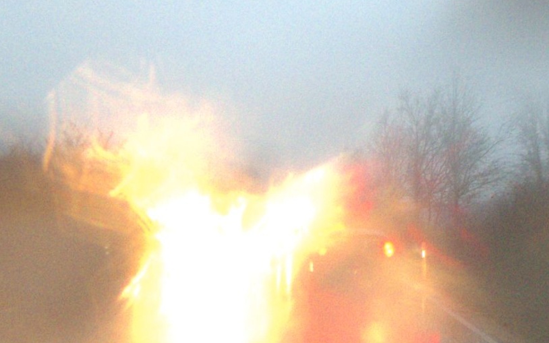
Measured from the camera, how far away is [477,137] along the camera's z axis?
49906mm

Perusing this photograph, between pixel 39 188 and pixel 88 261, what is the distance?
11526 millimetres

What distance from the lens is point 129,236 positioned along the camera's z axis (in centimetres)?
3180

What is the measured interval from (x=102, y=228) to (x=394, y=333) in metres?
15.5

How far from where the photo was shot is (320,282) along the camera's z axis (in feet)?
59.1

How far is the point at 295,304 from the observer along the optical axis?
1810 cm

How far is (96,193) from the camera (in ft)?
152

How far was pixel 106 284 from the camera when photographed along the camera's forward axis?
2710 centimetres

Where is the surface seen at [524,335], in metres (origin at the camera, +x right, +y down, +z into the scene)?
(3.62, 2.26, 15.51)

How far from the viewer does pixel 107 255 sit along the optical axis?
31.7 metres

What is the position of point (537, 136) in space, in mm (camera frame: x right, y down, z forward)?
(7821, -996, 31953)

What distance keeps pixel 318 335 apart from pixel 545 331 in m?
3.80

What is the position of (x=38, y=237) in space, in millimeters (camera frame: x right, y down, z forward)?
(-8098, 2189, 38207)

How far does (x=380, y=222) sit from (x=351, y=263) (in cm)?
85

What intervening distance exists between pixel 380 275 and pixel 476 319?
1.80 metres

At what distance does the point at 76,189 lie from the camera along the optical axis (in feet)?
149

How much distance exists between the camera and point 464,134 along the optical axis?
49832 mm

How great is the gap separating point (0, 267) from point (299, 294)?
14476mm
